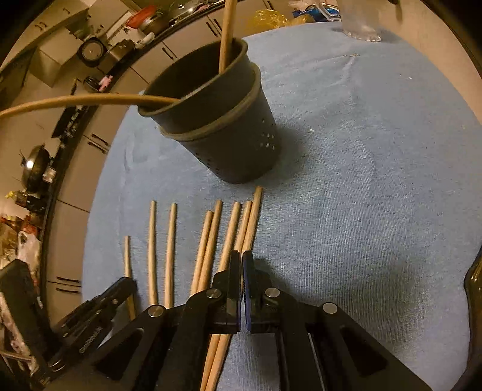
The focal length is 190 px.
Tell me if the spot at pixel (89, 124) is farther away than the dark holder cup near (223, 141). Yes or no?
Yes.

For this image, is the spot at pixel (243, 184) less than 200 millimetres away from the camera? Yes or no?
Yes.

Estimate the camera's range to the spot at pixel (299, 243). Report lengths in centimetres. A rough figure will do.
13 centimetres.

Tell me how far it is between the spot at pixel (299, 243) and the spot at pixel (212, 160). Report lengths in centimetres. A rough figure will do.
9 centimetres.

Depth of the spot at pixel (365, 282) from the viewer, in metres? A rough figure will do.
0.10 metres.

